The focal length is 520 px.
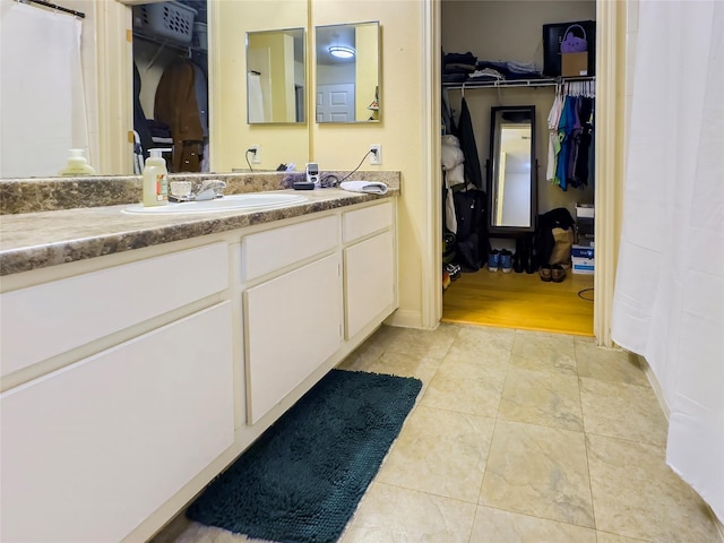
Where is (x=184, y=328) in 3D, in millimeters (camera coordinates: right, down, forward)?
(-387, 125, 1130)

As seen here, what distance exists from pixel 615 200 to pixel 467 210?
215cm

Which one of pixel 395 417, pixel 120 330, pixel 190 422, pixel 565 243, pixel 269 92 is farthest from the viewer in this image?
pixel 565 243

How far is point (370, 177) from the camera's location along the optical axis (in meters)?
2.76

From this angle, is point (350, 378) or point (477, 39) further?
point (477, 39)

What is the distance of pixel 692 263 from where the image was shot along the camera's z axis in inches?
45.9

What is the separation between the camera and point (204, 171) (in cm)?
214

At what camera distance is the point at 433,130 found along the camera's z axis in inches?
106

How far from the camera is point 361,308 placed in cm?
228

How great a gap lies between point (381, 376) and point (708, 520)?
1.22m

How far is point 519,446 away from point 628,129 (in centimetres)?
147

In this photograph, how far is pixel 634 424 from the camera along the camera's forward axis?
1.78 meters

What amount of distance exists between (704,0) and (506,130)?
3430 mm

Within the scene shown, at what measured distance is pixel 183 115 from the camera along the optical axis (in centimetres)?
200

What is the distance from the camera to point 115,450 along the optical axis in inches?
37.8

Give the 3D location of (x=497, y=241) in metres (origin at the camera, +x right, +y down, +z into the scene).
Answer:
(1.25, -0.28, 4.80)

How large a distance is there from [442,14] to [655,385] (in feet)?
13.1

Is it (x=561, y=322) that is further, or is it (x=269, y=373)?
(x=561, y=322)

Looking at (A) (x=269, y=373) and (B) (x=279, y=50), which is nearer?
(A) (x=269, y=373)

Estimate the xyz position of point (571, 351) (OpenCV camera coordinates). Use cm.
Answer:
(102, 39, 250)

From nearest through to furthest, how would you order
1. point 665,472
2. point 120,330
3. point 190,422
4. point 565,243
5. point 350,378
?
point 120,330 < point 190,422 < point 665,472 < point 350,378 < point 565,243

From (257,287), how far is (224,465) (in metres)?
0.47

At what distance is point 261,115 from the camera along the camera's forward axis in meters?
2.56
